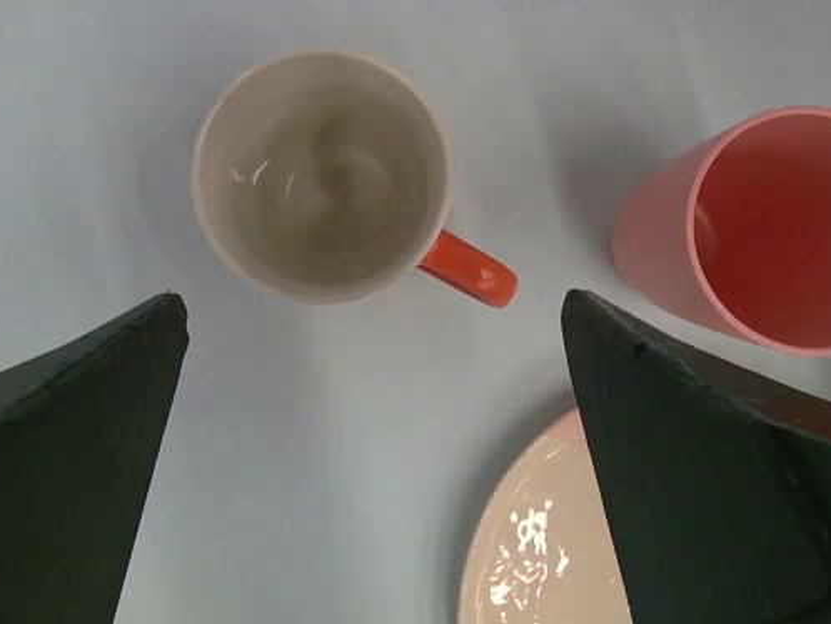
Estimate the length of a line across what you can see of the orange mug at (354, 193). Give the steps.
Real size ≈ 7.7 cm
Endpoints: (353, 300), (357, 55)
Size in pixels = √((357 − 353)² + (300 − 55)²) = 245 px
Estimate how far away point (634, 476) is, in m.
0.108
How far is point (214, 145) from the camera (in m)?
0.212
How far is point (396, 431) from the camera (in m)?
0.297
